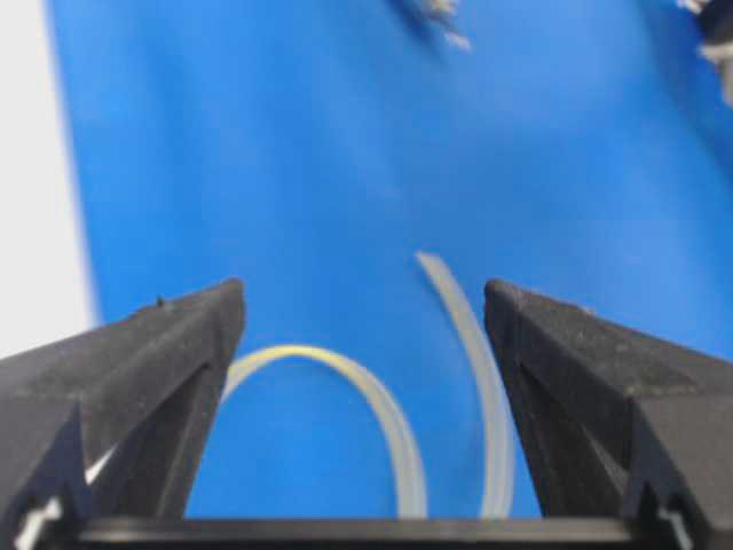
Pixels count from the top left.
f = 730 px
How far does the camera sit from point x=36, y=108 (millimeters)? Roughly is fine.
=> 308 millimetres
Work out how far point x=496, y=417 is from point x=513, y=504. Measure in millimeters. Roughly is fine.
=> 34 millimetres
Compute the depth of point x=313, y=236 in camera coordinates. Measure in millimeters. Roughly is fine.
=> 309 millimetres
So how far is point x=538, y=228 from point x=36, y=108 (millimeters)? Roughly is fine.
=> 224 millimetres
What is the depth value of point x=538, y=228 (millimeters)? Roughly is fine.
=> 326 millimetres
What's the distance to point x=513, y=504 from the camera position (millimeters)? Roughly is fine.
=> 289 millimetres
Tell me how far into the scene point x=103, y=238 sits, measured from the camera. Measure in millimeters. Roughly is fine.
=> 299 millimetres
